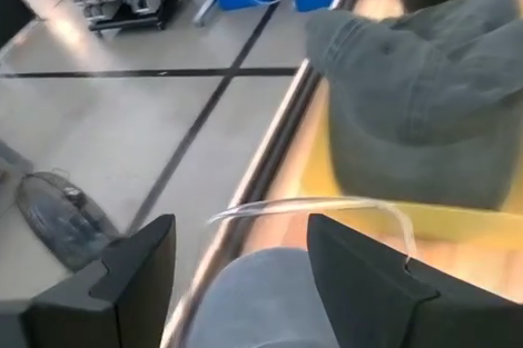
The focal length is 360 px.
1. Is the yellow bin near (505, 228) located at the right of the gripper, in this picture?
Yes
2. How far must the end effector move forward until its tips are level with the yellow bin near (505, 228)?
Approximately 14.4 centimetres.
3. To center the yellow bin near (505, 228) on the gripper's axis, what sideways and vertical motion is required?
Right: 21.3 centimetres, down: 7.9 centimetres.
